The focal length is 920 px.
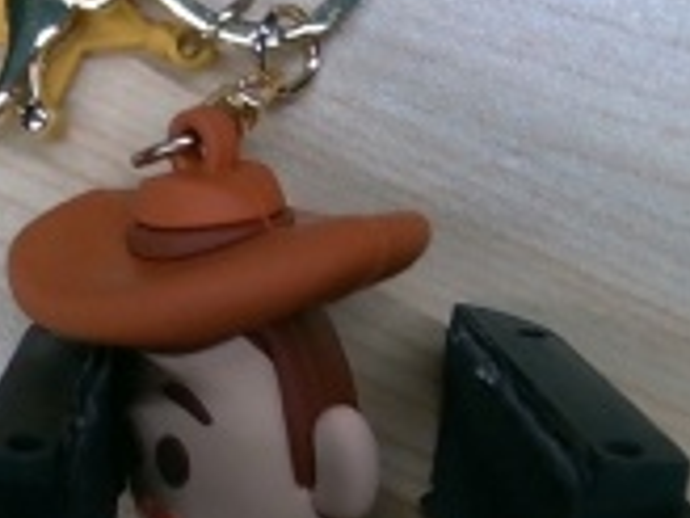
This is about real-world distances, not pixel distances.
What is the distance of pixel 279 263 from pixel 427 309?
39mm

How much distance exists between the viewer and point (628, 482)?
70mm

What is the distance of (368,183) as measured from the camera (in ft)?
0.360

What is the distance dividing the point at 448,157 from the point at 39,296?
0.053 m

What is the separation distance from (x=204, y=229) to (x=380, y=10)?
0.043 m

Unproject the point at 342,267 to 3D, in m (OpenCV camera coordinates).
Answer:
(0.000, 0.001, 0.075)

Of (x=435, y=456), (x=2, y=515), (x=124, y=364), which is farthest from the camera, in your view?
(x=435, y=456)

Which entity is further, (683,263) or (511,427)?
(683,263)

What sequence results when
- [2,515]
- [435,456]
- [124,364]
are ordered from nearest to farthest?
1. [2,515]
2. [124,364]
3. [435,456]

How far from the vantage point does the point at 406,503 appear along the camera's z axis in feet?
0.364

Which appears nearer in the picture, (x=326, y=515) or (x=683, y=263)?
(x=326, y=515)

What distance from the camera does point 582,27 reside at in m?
0.112

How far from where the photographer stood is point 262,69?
106mm

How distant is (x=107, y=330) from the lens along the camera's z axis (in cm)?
7.5

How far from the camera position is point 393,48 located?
11.0 centimetres

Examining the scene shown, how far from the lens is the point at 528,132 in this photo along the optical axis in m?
0.112

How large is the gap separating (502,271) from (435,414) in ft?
0.061

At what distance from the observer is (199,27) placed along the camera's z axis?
0.102 m

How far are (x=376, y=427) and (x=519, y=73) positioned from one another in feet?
0.145

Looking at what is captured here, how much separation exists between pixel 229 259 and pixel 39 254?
1.8 cm

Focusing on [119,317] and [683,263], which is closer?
[119,317]

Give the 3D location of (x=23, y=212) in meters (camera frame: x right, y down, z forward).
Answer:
(-0.038, -0.006, 0.105)

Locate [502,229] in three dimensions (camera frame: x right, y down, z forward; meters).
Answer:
(0.018, -0.003, 0.112)
